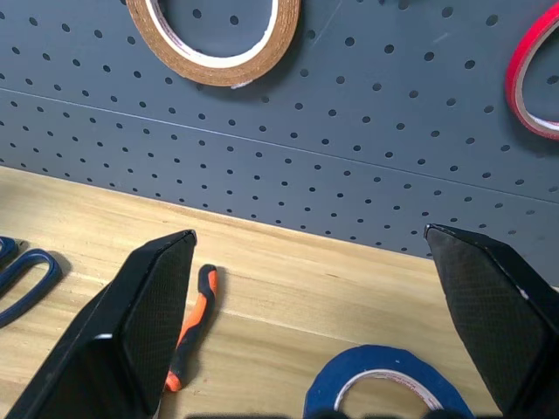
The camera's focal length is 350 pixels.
distance from camera to the blue tape located at (384, 385):
238 millimeters
closer: the spot at (506, 340) or the spot at (385, 131):
the spot at (506, 340)
camera-nearest of the spot at (296, 21) and the spot at (328, 325):
the spot at (296, 21)
real distance the spot at (86, 126) to the spot at (506, 340):
308 millimeters
camera range to the spot at (273, 364):
240 millimeters
3D distance between the blue tape located at (384, 385) and the spot at (273, 364):
79 millimeters
the spot at (240, 264) distance to camera:
296 millimeters
